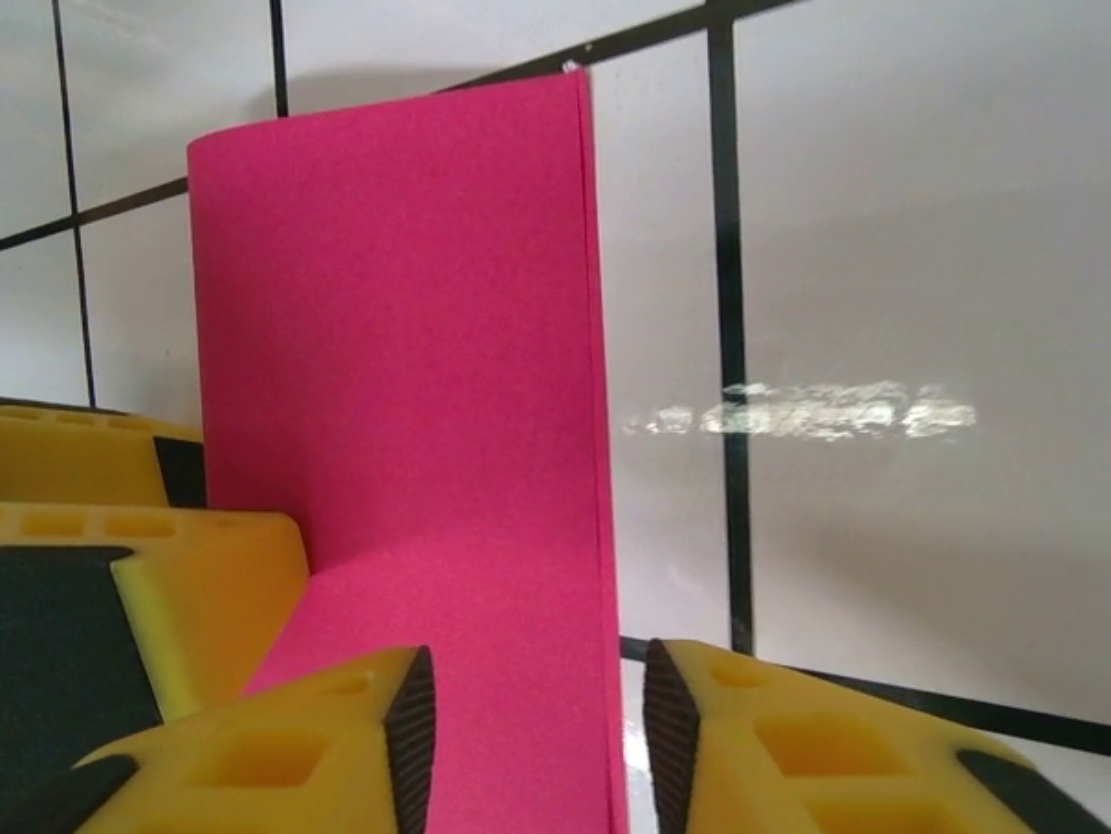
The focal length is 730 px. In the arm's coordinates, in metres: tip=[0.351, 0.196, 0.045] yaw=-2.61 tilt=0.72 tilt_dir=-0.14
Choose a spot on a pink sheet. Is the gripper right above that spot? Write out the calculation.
Pink sheet: at (371, 332)
Where the gripper would land: (653, 609)
Error right in the image ~ -0.049 m
Error up in the image ~ 0.047 m
Image right, in the arm's axes = (cos(yaw), sin(yaw)) = (cos(-2.61), sin(-2.61)) = (-0.862, -0.507)
Image up, in the arm's axes = (-sin(yaw), cos(yaw)) = (0.507, -0.862)
Move = error right * image right + error up * image up = -0.049 * (-0.862, -0.507) + 0.047 * (0.507, -0.862) = (0.066, -0.016) m
New position = tip + move = (0.351, 0.196) + (0.066, -0.016) = (0.417, 0.180) m
Length of the move = sqrt(0.066**2 + (-0.016)**2) = 0.068 m
Lined up (within 0.02 m)? 0.068 >= 0.02, so no
